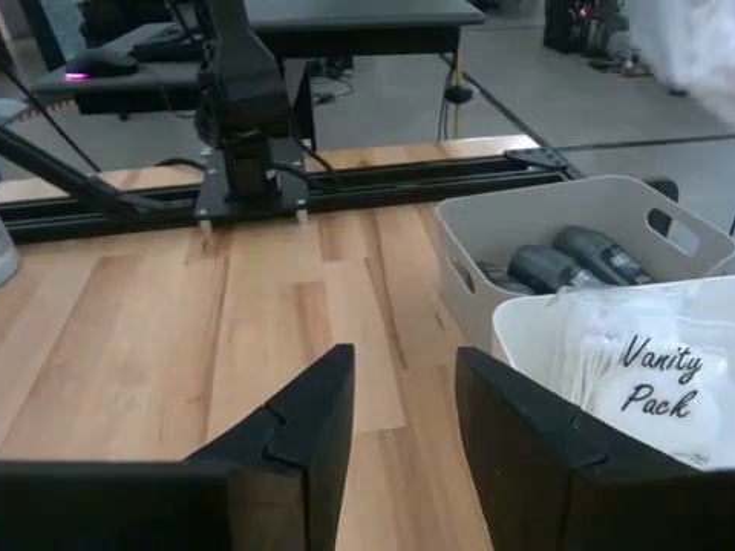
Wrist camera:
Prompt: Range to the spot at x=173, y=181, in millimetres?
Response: 653 mm.

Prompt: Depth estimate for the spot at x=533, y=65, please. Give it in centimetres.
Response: 445.9 cm.

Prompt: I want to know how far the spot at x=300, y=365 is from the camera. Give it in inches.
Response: 15.1 in.

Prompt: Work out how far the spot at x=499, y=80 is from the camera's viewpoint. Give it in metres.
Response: 4.144 m.

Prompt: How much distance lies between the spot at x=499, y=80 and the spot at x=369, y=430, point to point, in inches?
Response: 170.5 in.

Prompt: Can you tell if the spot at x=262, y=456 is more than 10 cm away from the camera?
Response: No.

